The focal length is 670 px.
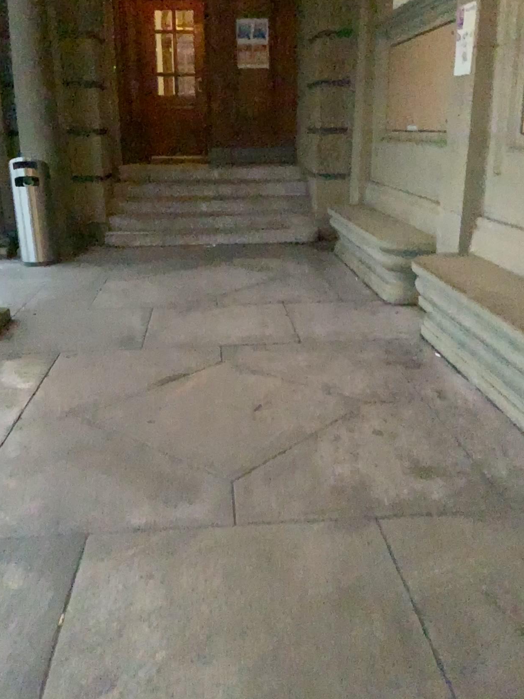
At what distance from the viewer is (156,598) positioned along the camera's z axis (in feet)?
6.45

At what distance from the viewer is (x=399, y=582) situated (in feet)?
6.64

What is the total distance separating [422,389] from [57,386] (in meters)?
1.87

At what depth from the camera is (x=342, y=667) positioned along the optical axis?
67.6 inches

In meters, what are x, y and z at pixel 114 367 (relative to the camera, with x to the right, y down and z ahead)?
(-0.82, 0.10, 3.75)

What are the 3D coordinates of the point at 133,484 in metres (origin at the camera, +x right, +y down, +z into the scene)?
(-0.49, 0.51, 2.58)

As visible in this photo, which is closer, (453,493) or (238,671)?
(238,671)

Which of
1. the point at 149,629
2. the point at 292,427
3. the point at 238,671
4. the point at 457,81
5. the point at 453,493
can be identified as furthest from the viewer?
the point at 457,81

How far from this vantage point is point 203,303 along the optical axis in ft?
16.0

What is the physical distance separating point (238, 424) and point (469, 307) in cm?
127

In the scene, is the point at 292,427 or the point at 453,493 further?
the point at 292,427

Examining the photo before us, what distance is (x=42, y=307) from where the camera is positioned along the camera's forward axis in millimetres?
4822

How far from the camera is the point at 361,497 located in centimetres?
247

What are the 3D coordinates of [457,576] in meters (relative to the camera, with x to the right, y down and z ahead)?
(0.58, 0.68, 2.06)

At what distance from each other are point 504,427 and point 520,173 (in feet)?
5.22

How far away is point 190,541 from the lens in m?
2.23

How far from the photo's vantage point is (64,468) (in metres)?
2.69

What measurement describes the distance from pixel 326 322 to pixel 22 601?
9.43 feet

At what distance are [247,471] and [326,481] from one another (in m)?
0.31

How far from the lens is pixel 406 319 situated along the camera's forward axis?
14.9 ft

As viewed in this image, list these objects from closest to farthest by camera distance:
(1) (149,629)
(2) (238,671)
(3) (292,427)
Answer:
(2) (238,671) < (1) (149,629) < (3) (292,427)

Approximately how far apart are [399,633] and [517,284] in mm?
2020

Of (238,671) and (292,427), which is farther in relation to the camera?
(292,427)
